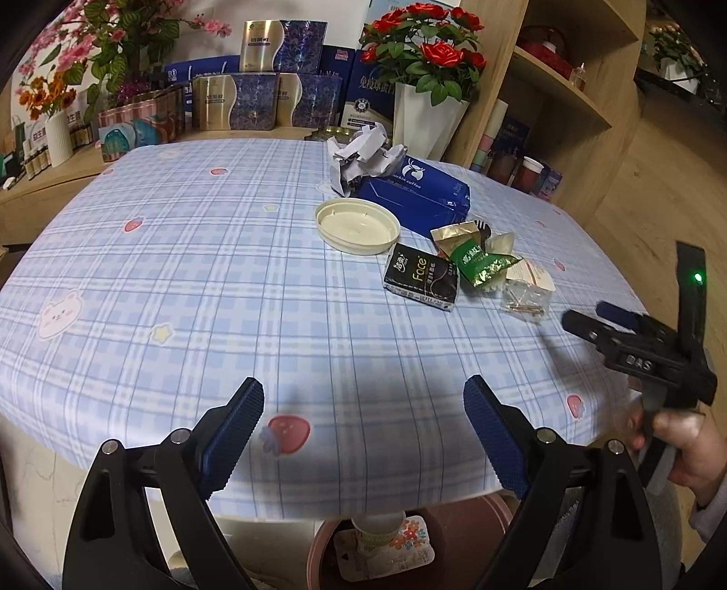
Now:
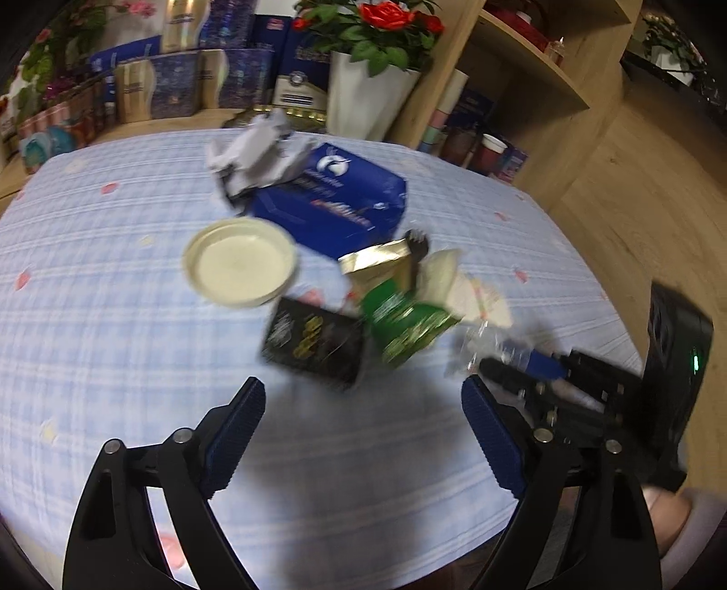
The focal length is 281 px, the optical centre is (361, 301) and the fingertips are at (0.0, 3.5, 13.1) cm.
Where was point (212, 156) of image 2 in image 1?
[336, 149]
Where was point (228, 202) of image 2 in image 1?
[340, 187]
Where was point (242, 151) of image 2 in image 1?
[362, 147]
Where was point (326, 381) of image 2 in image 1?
[431, 300]
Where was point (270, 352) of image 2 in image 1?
[391, 278]
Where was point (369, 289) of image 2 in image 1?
[454, 248]
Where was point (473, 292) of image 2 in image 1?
[525, 264]
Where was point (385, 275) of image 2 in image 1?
[466, 239]
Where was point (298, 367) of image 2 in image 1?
[411, 290]
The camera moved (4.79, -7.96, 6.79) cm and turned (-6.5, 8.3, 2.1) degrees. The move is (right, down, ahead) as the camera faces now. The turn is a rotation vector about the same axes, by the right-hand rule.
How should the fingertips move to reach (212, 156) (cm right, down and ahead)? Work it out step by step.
Same point in image 1: (336, 149)
Lens distortion: too large to triangulate
Depth ≈ 18.3 cm
Right of the camera ≈ -12.2 cm
Down from the camera ≈ -11.8 cm
Offset = (right, down, depth) − fingertips = (-12.2, -11.8, 18.3) − (0.0, 3.5, 13.1) = (-12.2, -15.3, 5.2) cm
If I closed now, would that point be between the fingertips? no
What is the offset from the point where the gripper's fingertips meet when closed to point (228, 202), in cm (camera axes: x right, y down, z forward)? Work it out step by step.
Same point in image 1: (340, 187)
Lens distortion: too large to triangulate
Depth ≈ 22.1 cm
Right of the camera ≈ -12.0 cm
Down from the camera ≈ -9.0 cm
Offset = (right, down, depth) − fingertips = (-12.0, -9.0, 22.1) − (0.0, 3.5, 13.1) = (-12.0, -12.5, 9.0) cm
If I closed now, would that point be between the fingertips? no
